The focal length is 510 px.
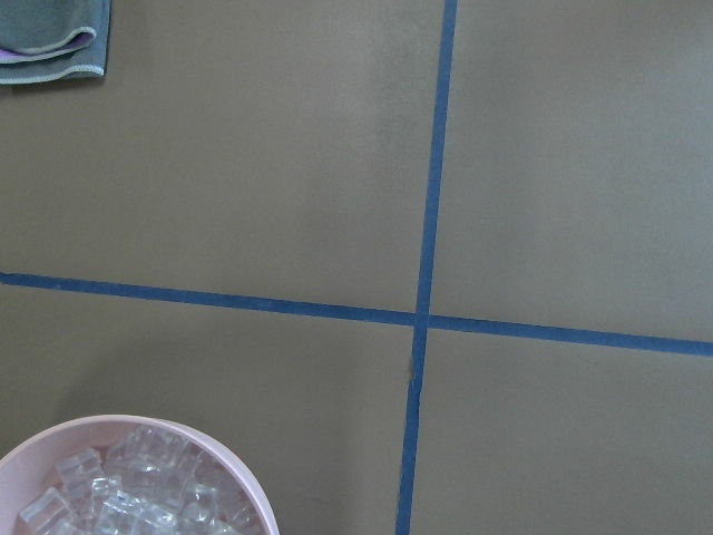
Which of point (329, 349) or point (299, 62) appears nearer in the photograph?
point (329, 349)

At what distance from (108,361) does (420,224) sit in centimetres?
26.6

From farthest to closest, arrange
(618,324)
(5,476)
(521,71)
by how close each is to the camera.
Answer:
1. (521,71)
2. (618,324)
3. (5,476)

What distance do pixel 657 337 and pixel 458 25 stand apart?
28.9 centimetres

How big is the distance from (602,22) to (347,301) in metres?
0.30

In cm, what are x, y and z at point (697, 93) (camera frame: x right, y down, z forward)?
(26.7, -13.6, 40.3)

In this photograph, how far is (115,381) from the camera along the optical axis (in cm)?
39.9

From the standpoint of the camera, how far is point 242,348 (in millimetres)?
397

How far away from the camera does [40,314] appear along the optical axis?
16.15 inches

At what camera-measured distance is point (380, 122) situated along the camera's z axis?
1.362 feet

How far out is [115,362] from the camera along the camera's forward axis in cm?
40.1

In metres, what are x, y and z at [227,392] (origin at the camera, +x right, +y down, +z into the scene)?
(-0.099, 0.097, 0.393)

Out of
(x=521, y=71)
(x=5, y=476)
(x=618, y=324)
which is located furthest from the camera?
(x=521, y=71)

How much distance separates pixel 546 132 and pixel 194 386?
33.8 centimetres

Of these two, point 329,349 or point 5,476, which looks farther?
point 329,349

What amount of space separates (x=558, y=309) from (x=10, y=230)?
1.448 ft

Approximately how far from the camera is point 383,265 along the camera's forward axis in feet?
1.31

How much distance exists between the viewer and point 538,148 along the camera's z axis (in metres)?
0.40

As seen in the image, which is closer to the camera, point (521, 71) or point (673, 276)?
point (673, 276)

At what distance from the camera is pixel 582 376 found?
1.246ft

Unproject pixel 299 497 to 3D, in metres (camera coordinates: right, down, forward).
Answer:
(-0.043, 0.171, 0.380)

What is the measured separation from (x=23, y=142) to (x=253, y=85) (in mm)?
199

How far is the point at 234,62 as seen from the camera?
0.43 meters
